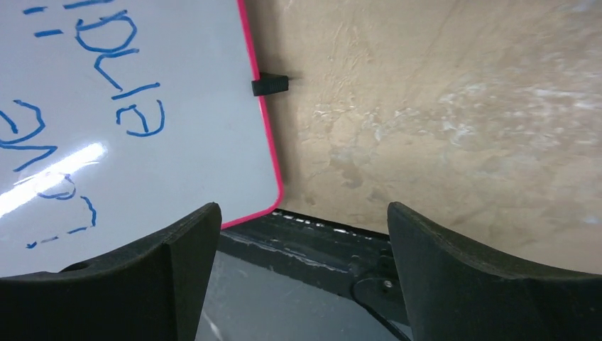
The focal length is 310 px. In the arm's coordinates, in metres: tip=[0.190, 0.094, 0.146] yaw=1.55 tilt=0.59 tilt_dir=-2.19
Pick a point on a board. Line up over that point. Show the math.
Board: pixel (136, 138)
Going straight down, the gripper lands at: (387, 111)
Gap right in the picture ≈ -0.176 m
Gap up in the picture ≈ -0.019 m
Picture right, in the arm's axes = (cos(yaw), sin(yaw)) = (cos(1.55), sin(1.55)) = (0.021, 1.000)
Picture up, in the arm's axes = (-sin(yaw), cos(yaw)) = (-1.000, 0.021)
Move = gap right * picture right + gap up * picture up = -0.176 * (0.021, 1.000) + (-0.019) * (-1.000, 0.021) = (0.015, -0.176) m
Target = tip + move = (0.190, 0.094) + (0.015, -0.176) = (0.205, -0.082) m
Distance to move = sqrt(0.015^2 + (-0.176)^2) = 0.177 m
Lined up before moving (within 0.02 m)? 0.177 >= 0.02, so no
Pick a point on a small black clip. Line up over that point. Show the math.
Small black clip: pixel (270, 84)
Going straight down, the gripper lands at: (387, 111)
Gap right in the picture ≈ -0.093 m
Gap up in the picture ≈ 0.016 m
Picture right, in the arm's axes = (cos(yaw), sin(yaw)) = (cos(1.55), sin(1.55)) = (0.021, 1.000)
Picture up, in the arm's axes = (-sin(yaw), cos(yaw)) = (-1.000, 0.021)
Move = gap right * picture right + gap up * picture up = -0.093 * (0.021, 1.000) + 0.016 * (-1.000, 0.021) = (-0.018, -0.093) m
Target = tip + move = (0.190, 0.094) + (-0.018, -0.093) = (0.172, 0.001) m
Distance to move = sqrt((-0.018)^2 + (-0.093)^2) = 0.095 m
Lined up before moving (within 0.02 m)? 0.095 >= 0.02, so no
